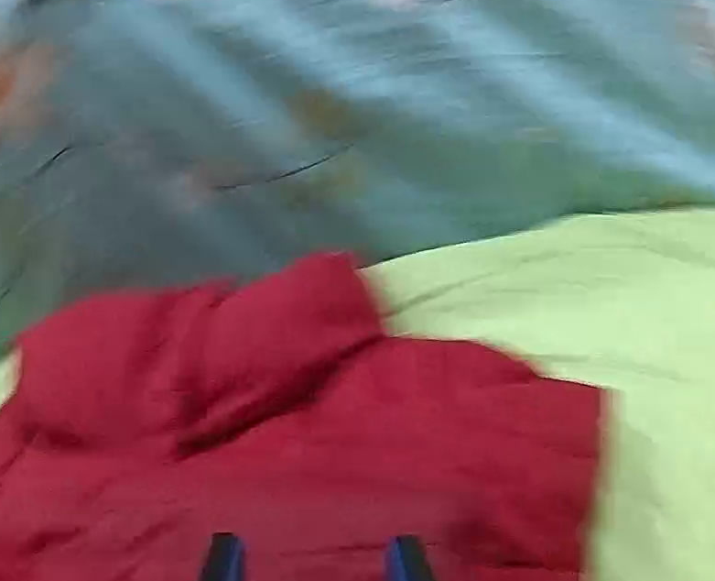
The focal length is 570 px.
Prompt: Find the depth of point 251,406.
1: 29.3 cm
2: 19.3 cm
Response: 1

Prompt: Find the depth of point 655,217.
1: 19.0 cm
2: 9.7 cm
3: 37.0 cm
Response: 3

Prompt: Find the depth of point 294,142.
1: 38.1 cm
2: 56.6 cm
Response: 1

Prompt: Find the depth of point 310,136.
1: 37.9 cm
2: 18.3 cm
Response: 1

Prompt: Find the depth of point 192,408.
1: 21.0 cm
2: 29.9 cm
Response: 2

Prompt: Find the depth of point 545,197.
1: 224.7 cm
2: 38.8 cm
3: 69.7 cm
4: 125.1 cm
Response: 2

